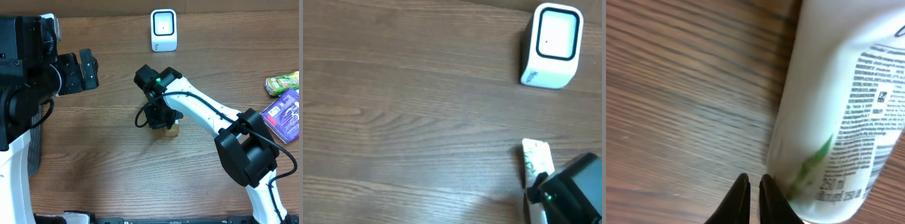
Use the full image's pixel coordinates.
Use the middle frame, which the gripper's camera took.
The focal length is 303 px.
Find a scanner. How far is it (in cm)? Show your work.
Position in the image: (555, 43)
Opposite edges: (527, 42), (580, 50)
Size in the image = sqrt((580 - 527)^2 + (50 - 42)^2) = 54 px
Real size ≈ 9.4 cm
Depth = focal length * real size / size in the image = 303 * 9.4 / 54 = 52.7 cm
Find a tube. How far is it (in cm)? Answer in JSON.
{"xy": [538, 162], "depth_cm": 50.7}
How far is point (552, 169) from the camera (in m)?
0.513
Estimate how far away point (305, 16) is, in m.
0.542
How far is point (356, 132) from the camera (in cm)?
50.7
